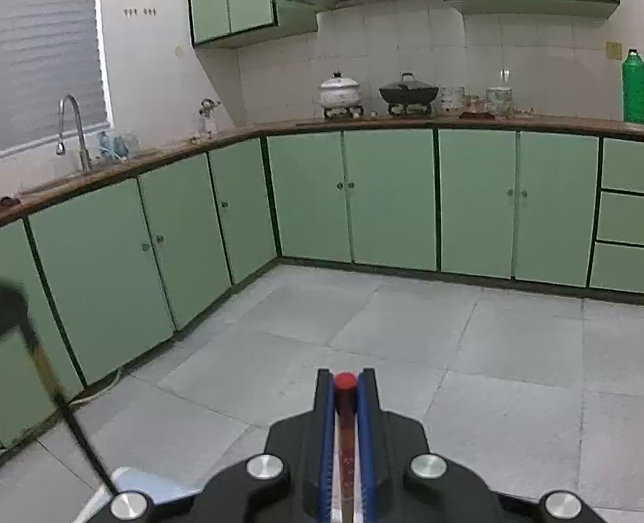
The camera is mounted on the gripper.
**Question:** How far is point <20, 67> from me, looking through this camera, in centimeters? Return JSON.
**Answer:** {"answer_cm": 150.2}

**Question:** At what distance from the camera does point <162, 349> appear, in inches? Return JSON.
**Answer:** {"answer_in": 70.3}

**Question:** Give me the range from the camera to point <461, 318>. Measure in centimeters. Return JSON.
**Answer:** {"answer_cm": 174.6}

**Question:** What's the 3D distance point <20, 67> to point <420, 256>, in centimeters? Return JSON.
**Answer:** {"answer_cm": 216.3}

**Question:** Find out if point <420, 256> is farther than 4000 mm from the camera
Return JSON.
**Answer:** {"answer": false}

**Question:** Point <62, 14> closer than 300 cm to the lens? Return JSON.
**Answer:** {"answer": true}

